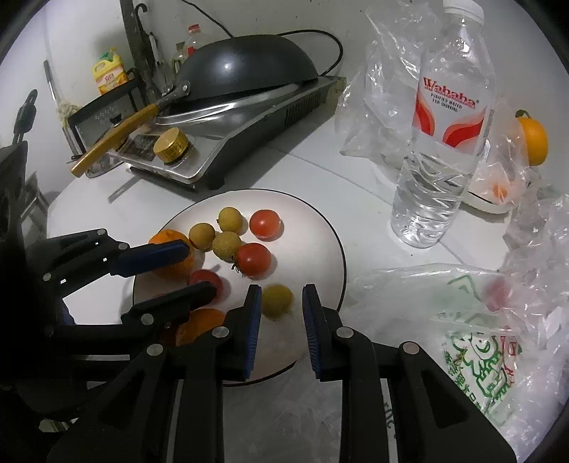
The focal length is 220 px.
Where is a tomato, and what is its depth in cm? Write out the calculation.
Position in the image: (263, 224)
Edge pixels: (249, 224), (280, 224)
Span in the image = 280 - 249 = 31 px
Physical span ~ 2.8 cm
Distance = focal length * physical span / span in the image = 220 * 2.8 / 31 = 19.9 cm
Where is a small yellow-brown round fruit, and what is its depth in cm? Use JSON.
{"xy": [202, 233], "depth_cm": 18.9}
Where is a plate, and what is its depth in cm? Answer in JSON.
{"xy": [307, 253], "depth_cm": 18.0}
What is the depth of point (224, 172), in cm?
27.4
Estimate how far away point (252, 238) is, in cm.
20.5
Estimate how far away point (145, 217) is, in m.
0.262
